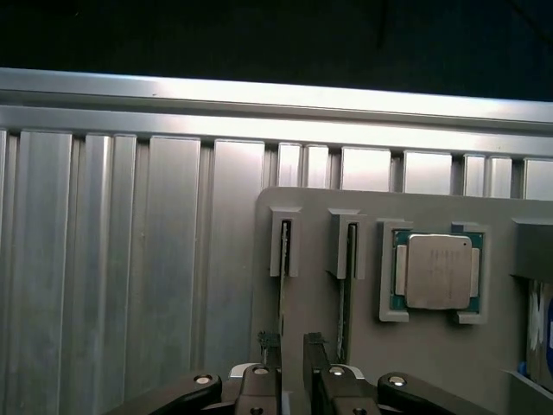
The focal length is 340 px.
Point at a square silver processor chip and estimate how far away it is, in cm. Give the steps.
Position in the image: (438, 258)
Edges: (437, 309), (439, 235)
Size in pixels = √((439 − 437)² + (309 − 235)²) = 74 px
Real size ≈ 4.3 cm
Depth = focal length × real size / size in pixels = 340 × 4.3 / 74 = 19.8 cm
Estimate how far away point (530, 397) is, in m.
0.194
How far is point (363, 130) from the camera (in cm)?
21.3
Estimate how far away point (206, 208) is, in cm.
20.8
